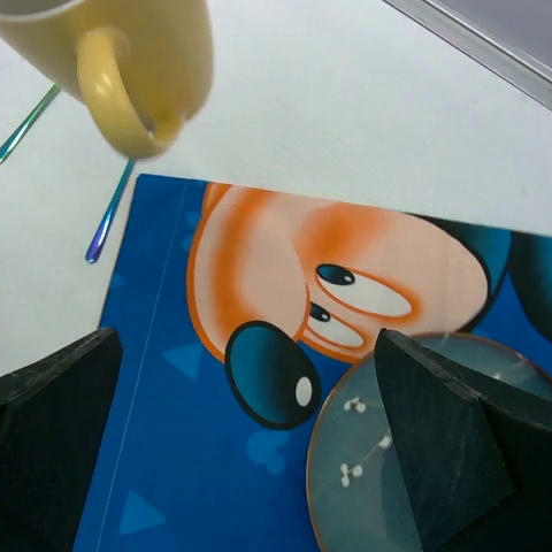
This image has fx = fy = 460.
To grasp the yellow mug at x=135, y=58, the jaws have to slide left.
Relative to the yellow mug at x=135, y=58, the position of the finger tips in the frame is lower.
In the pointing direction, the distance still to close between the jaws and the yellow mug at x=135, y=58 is 0.078 m.
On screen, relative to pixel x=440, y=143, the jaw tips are lower.
